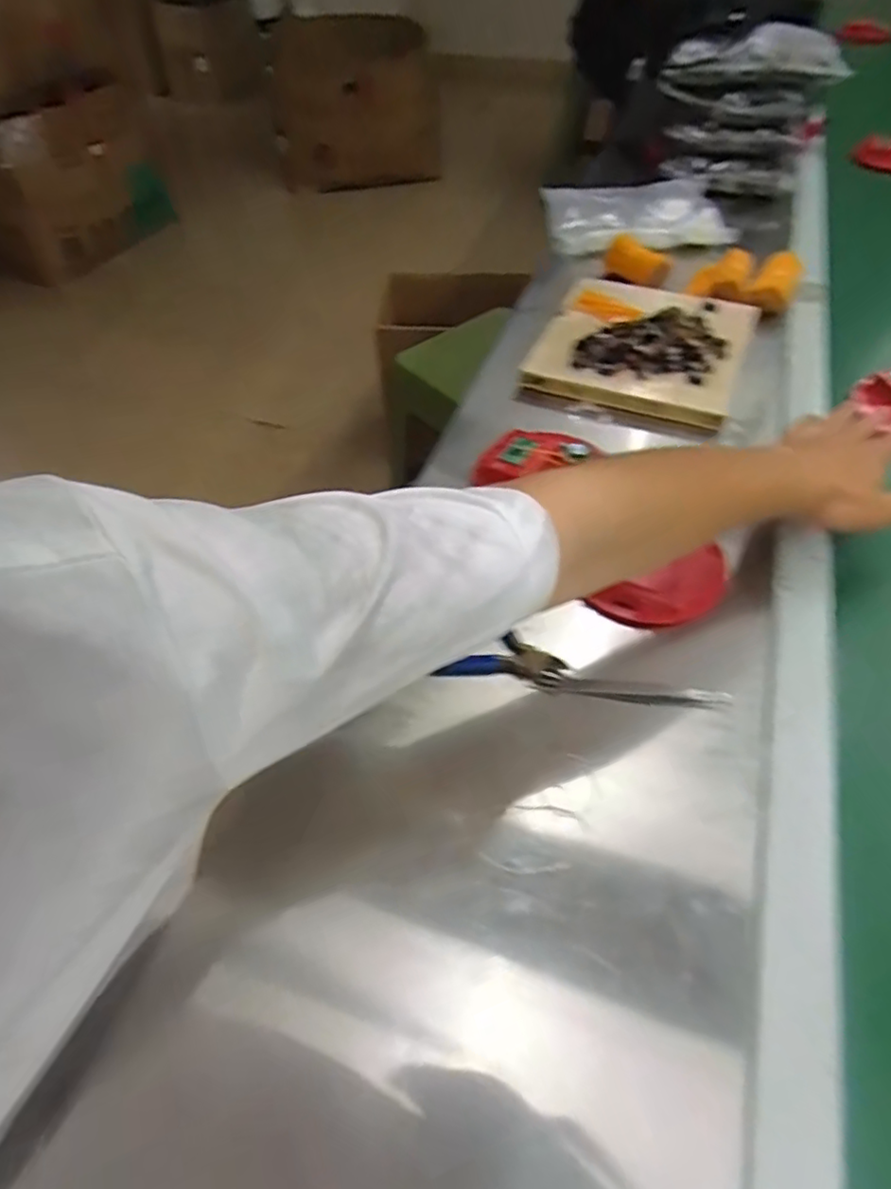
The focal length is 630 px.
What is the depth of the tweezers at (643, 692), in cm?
43.1
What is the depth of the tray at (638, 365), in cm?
66.6
